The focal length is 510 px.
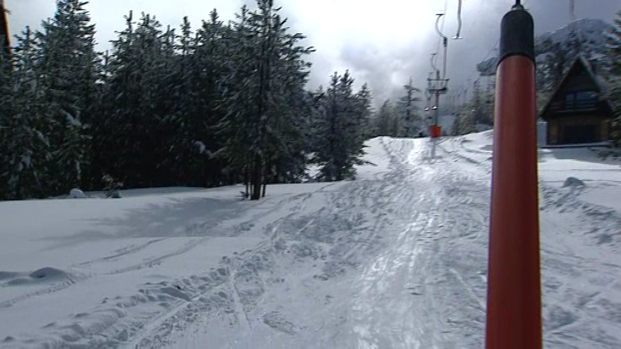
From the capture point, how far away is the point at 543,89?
2160 inches

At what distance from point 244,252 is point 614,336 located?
21.8 ft

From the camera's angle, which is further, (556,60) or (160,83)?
(556,60)

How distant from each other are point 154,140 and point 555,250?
3690 centimetres

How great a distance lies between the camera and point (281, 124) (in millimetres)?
23969

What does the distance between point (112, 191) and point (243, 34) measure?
37.2 feet

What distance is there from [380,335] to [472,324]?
3.57ft

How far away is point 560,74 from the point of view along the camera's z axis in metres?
58.1

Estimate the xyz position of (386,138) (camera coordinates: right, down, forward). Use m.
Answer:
(11.24, -5.29, 74.75)

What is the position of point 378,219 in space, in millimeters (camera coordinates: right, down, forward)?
(1867, 1237, 13961)

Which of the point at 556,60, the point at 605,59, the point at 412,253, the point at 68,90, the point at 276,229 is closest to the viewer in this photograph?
the point at 412,253

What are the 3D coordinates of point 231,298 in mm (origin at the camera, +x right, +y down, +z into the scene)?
(-1100, 1719, 7035)

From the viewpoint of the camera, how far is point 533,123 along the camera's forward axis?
1629mm

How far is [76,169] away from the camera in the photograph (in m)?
36.8

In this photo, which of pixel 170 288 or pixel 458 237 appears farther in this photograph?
pixel 458 237

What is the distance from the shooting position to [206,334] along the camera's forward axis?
555cm

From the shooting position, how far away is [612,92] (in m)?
19.8

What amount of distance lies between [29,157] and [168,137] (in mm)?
10528

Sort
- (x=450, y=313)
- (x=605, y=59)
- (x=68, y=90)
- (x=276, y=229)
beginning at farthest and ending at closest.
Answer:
(x=68, y=90), (x=605, y=59), (x=276, y=229), (x=450, y=313)

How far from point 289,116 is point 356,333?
63.6 ft

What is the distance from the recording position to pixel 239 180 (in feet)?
135

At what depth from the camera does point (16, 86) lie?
112ft

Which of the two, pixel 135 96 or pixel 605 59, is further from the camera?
pixel 135 96
